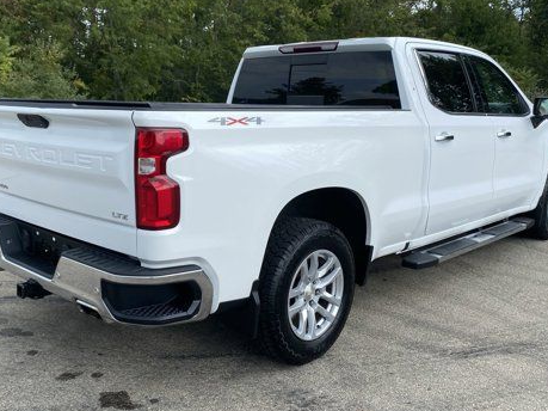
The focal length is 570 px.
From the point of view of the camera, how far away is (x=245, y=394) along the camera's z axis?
10.3 ft

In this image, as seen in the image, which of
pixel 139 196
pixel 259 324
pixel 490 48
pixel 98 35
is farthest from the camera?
pixel 490 48

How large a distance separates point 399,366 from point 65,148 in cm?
229

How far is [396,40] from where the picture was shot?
13.9 ft

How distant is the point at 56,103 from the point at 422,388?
2604 mm

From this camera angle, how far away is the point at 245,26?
22.1 m

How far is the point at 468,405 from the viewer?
10.2 ft

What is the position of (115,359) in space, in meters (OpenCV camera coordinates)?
(-0.96, 0.92, 3.45)

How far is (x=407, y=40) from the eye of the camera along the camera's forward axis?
14.1 feet

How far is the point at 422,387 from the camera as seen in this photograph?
3.27 metres

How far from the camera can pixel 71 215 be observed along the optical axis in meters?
3.01

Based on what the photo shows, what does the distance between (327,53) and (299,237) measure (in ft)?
6.11

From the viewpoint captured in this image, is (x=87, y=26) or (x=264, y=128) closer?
(x=264, y=128)

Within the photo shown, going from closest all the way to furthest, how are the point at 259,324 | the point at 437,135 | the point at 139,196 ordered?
the point at 139,196, the point at 259,324, the point at 437,135

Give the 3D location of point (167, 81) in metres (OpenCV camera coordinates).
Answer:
(-4.16, -4.84, 22.08)

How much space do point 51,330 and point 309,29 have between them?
2341 cm

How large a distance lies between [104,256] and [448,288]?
3.15m

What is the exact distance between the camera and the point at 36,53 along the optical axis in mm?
16312

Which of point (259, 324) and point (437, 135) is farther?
point (437, 135)

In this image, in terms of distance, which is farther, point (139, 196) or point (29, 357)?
point (29, 357)

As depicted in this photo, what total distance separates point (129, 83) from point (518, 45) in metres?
25.0

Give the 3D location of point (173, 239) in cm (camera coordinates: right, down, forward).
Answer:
(-47, 16, 265)

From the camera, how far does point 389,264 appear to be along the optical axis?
216 inches
